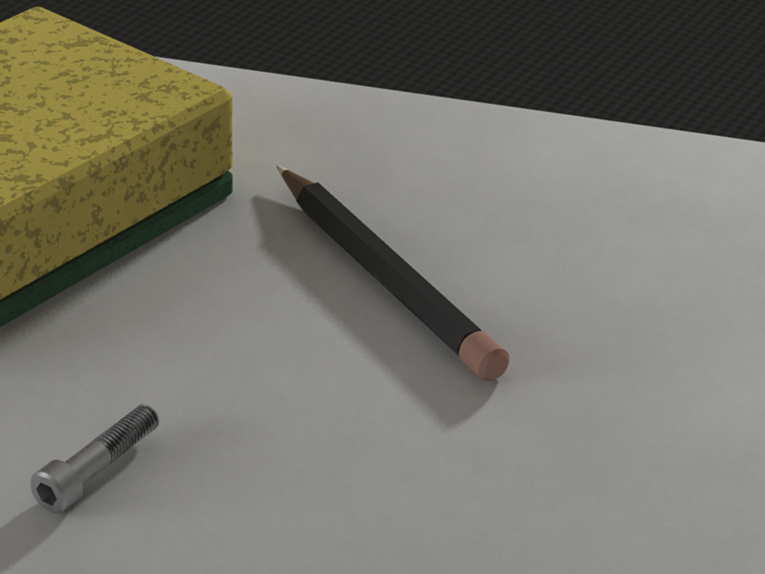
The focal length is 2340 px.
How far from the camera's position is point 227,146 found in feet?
1.81

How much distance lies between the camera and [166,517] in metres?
0.46

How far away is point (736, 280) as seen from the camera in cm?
53.6

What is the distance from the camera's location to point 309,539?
455mm

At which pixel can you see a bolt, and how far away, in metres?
(90,460), 0.462 metres

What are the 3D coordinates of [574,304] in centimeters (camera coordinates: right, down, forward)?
(4.3, 0.4, 52.6)

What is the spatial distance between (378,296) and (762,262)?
0.298ft

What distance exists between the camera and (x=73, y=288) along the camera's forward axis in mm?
526

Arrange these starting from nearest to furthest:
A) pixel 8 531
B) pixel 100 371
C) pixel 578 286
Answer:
pixel 8 531, pixel 100 371, pixel 578 286

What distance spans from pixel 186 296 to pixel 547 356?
0.270 feet

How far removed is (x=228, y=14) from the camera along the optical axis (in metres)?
2.63

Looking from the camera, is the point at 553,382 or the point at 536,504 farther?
the point at 553,382

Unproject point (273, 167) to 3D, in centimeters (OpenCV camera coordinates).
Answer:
(-2.7, -2.9, 57.3)

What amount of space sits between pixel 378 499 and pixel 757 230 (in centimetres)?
13.8

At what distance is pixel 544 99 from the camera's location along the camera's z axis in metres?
2.48

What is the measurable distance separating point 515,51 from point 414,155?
2.01 metres

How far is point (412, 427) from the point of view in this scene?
19.13 inches

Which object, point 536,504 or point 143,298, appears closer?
point 536,504
